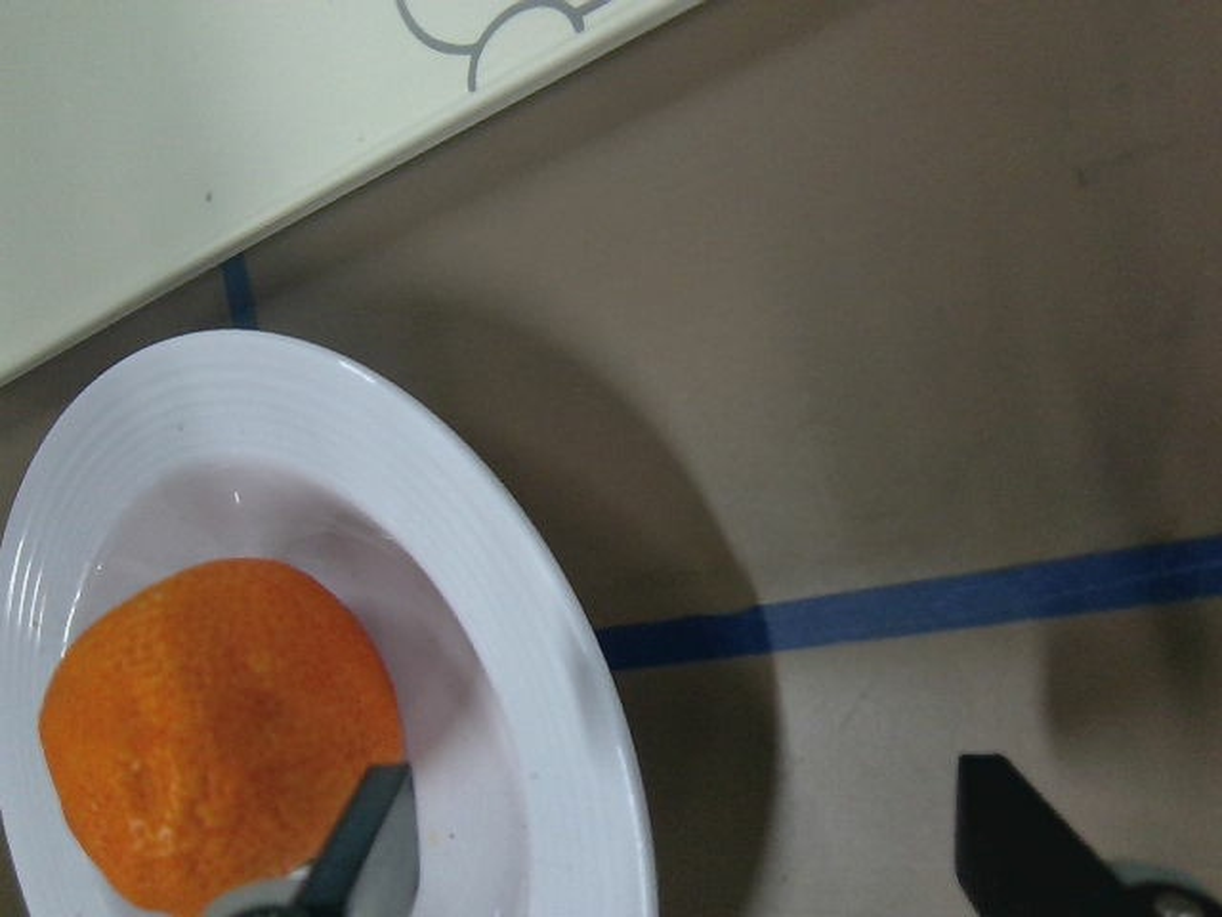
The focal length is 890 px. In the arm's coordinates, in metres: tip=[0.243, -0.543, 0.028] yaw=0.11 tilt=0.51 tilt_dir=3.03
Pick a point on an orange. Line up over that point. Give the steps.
Orange: pixel (214, 725)
Spot straight below the gripper: (742, 730)
Gap right in the picture ≈ -0.087 m
Gap up in the picture ≈ 0.007 m
Picture right, in the arm's axes = (cos(yaw), sin(yaw)) = (cos(0.11), sin(0.11)) = (0.994, 0.110)
Picture up, in the arm's axes = (-sin(yaw), cos(yaw)) = (-0.110, 0.994)
Move = gap right × picture right + gap up × picture up = -0.087 × (0.994, 0.110) + 0.007 × (-0.110, 0.994) = (-0.087, -0.003) m
New position = tip + move = (0.243, -0.543) + (-0.087, -0.003) = (0.156, -0.546) m
Length of the move = √((-0.087)² + (-0.003)²) = 0.087 m
Already lined up (within 0.02 m)? 0.087 ≥ 0.02, so no
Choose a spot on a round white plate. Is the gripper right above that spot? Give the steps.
Round white plate: pixel (226, 444)
Spot straight below the gripper: (742, 730)
Gap right in the picture ≈ -0.119 m
Gap up in the picture ≈ 0.063 m
Picture right, in the arm's axes = (cos(yaw), sin(yaw)) = (cos(0.11), sin(0.11)) = (0.994, 0.110)
Picture up, in the arm's axes = (-sin(yaw), cos(yaw)) = (-0.110, 0.994)
Move = gap right × picture right + gap up × picture up = -0.119 × (0.994, 0.110) + 0.063 × (-0.110, 0.994) = (-0.125, 0.050) m
New position = tip + move = (0.243, -0.543) + (-0.125, 0.050) = (0.118, -0.493) m
Length of the move = √((-0.125)² + 0.050²) = 0.135 m
Lined up (within 0.02 m)? 0.135 ≥ 0.02, so no
